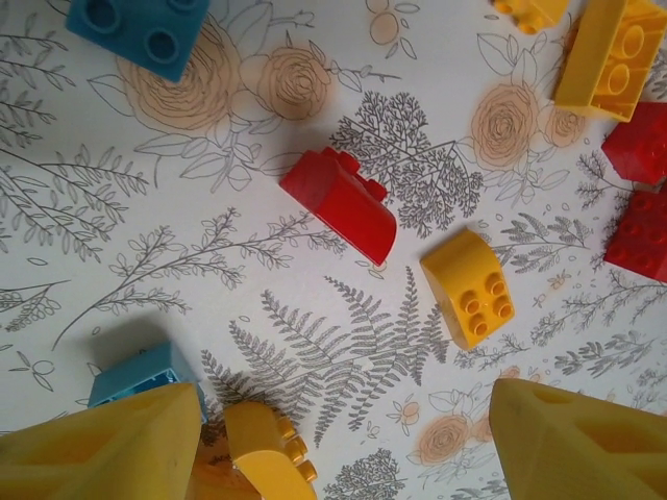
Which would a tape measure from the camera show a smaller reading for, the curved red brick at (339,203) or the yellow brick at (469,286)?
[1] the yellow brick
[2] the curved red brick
2

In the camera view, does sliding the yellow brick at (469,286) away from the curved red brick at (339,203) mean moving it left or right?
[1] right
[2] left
1

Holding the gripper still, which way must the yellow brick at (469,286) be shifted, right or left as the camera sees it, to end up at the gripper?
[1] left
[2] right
1

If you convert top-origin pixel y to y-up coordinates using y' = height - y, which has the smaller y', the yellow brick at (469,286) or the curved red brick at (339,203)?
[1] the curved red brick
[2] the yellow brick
2

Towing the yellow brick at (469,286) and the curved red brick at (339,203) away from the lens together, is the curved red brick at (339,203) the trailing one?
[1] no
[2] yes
2

